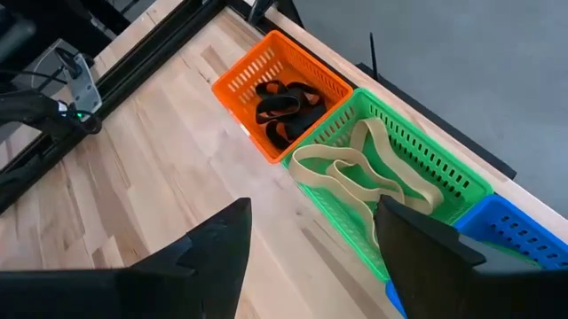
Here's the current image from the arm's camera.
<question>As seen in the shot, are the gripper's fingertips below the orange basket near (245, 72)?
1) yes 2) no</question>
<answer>1</answer>
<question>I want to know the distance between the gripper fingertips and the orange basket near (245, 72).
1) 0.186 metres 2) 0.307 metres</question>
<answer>2</answer>
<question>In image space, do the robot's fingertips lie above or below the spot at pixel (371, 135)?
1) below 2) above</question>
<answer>1</answer>
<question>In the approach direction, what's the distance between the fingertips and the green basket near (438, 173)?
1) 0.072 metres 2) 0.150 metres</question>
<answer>2</answer>
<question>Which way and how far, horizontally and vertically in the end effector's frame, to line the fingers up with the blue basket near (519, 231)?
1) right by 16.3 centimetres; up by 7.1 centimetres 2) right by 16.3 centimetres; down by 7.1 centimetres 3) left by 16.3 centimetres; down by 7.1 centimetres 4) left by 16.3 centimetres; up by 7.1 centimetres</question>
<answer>2</answer>
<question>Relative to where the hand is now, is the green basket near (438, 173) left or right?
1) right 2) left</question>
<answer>1</answer>
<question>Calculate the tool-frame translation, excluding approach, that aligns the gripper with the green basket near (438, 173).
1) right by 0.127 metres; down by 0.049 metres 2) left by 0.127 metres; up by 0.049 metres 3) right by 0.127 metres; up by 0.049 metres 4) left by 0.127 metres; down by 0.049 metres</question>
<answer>1</answer>
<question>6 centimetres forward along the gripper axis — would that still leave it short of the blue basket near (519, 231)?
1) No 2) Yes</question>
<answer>2</answer>
